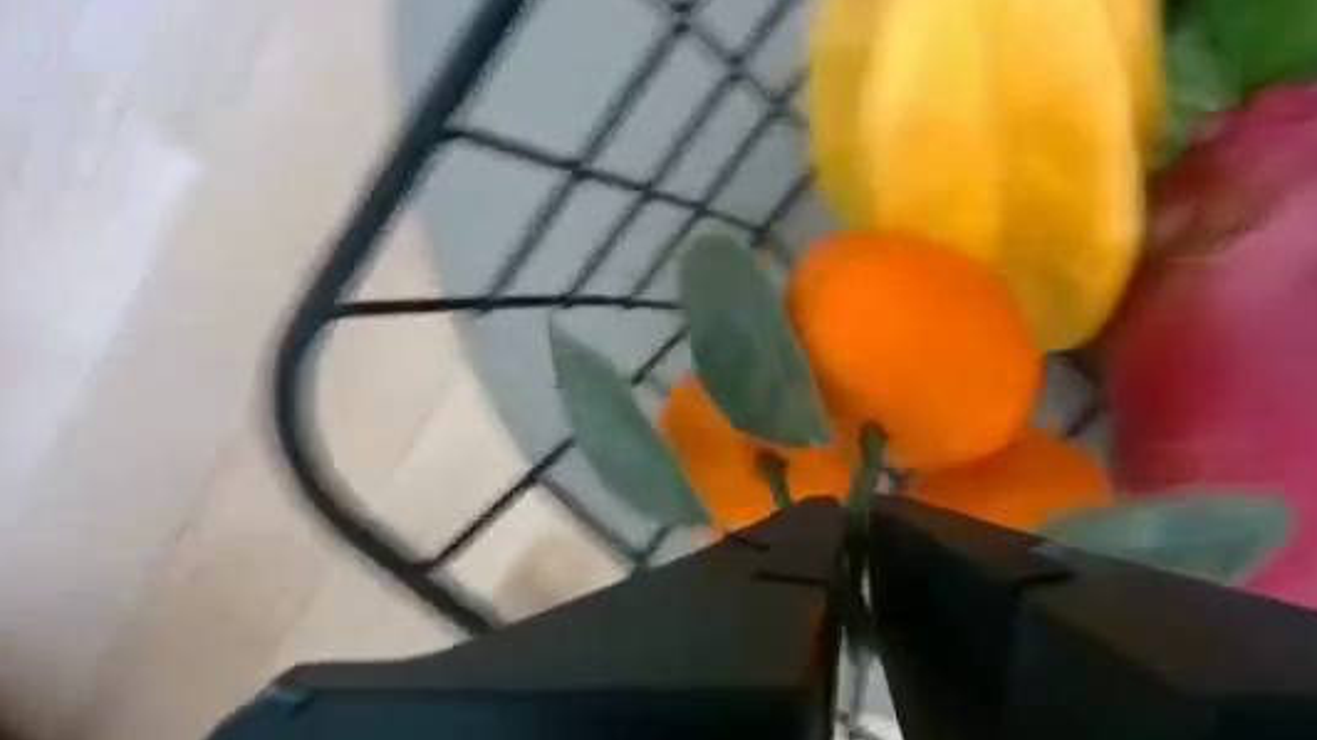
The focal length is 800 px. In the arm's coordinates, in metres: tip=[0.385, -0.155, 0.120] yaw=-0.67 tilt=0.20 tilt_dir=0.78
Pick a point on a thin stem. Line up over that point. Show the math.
Thin stem: pixel (773, 464)
Where the gripper would land: (826, 478)
Gap right in the image ≈ -0.010 m
Gap up in the image ≈ 0.003 m
Image right, in the arm's axes = (cos(yaw), sin(yaw)) = (cos(-0.67), sin(-0.67)) = (0.784, -0.621)
Image up, in the arm's axes = (-sin(yaw), cos(yaw)) = (0.621, 0.784)
Move = gap right × image right + gap up × image up = -0.010 × (0.784, -0.621) + 0.003 × (0.621, 0.784) = (-0.006, 0.009) m
New position = tip + move = (0.385, -0.155) + (-0.006, 0.009) = (0.379, -0.146) m
Distance to move = √((-0.006)² + 0.009²) = 0.011 m
Lined up to begin with (within 0.02 m)? 0.011 < 0.02, so yes
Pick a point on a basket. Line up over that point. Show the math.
Basket: pixel (657, 154)
Where the gripper would land: (826, 478)
Gap right in the image ≈ -0.039 m
Gap up in the image ≈ 0.071 m
Image right, in the arm's axes = (cos(yaw), sin(yaw)) = (cos(-0.67), sin(-0.67)) = (0.784, -0.621)
Image up, in the arm's axes = (-sin(yaw), cos(yaw)) = (0.621, 0.784)
Move = gap right × image right + gap up × image up = -0.039 × (0.784, -0.621) + 0.071 × (0.621, 0.784) = (0.014, 0.080) m
New position = tip + move = (0.385, -0.155) + (0.014, 0.080) = (0.399, -0.075) m
Distance to move = √(0.014² + 0.080²) = 0.081 m
Lined up to begin with (within 0.02 m)? 0.081 ≥ 0.02, so no
